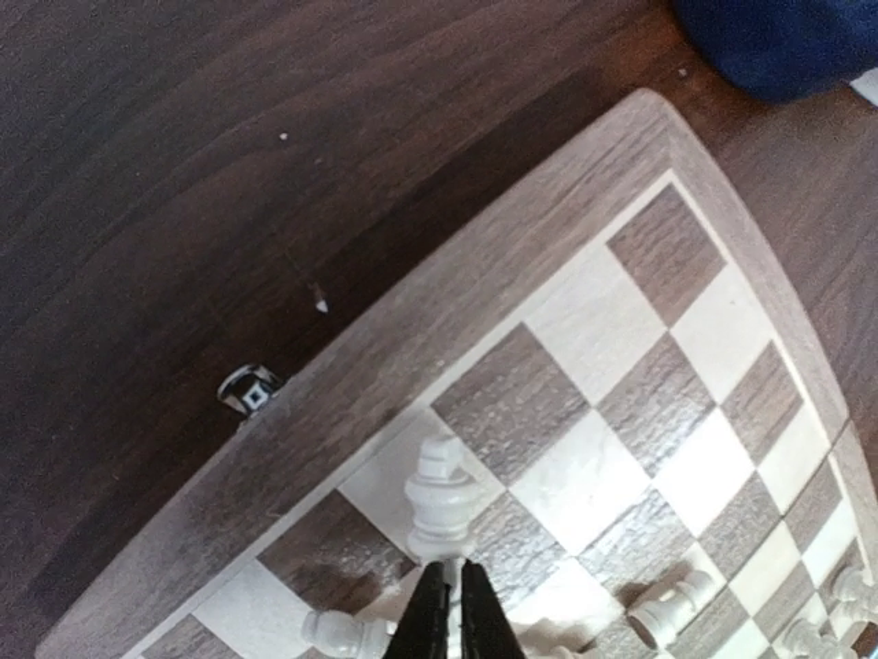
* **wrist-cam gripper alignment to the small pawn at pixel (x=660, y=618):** 5.8 cm to the right and 2.9 cm down
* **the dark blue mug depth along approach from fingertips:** 8.4 cm
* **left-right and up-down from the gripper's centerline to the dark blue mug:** 11.4 cm to the right and 13.5 cm up
